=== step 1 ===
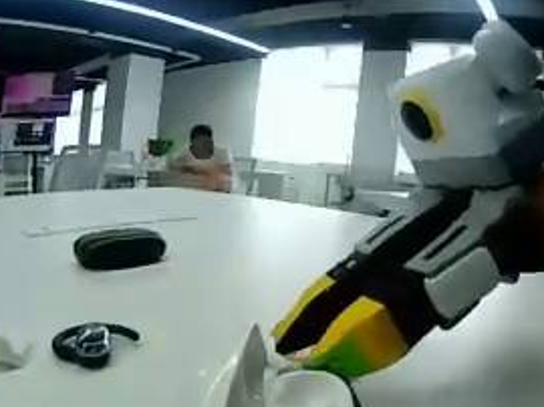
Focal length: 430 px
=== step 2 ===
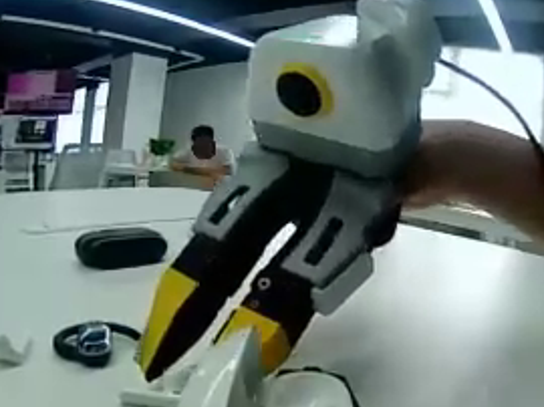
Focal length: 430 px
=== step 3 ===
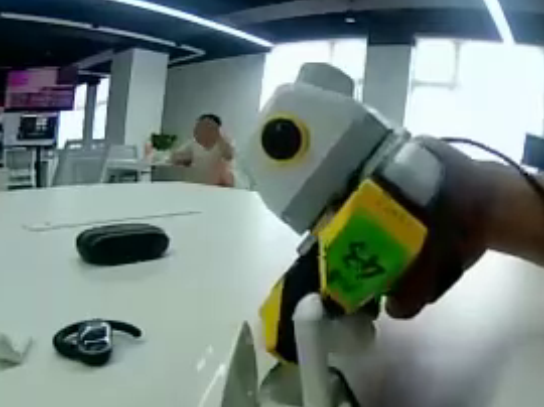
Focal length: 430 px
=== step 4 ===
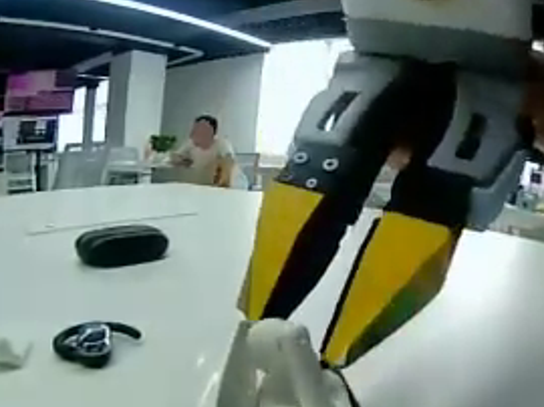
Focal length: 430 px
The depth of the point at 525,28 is 13 cm.
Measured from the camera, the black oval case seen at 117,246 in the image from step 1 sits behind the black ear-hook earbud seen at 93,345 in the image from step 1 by 18 cm.
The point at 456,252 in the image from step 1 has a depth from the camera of 17 cm.
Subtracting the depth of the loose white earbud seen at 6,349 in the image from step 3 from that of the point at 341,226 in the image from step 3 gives -6 cm.
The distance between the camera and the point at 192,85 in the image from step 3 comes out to 652 cm.
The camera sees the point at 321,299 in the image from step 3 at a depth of 10 cm.
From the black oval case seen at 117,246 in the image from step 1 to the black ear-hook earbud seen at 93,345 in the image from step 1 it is 19 cm.
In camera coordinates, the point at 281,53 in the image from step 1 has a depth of 579 cm.
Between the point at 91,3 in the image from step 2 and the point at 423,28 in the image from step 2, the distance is 511 cm.
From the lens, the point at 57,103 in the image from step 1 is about 285 cm away.
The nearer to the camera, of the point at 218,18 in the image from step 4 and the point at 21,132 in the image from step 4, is the point at 21,132 in the image from step 4.
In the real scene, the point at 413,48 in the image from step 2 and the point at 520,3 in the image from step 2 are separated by 408 cm, point to point.
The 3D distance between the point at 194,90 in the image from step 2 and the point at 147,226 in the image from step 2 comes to 621 cm.
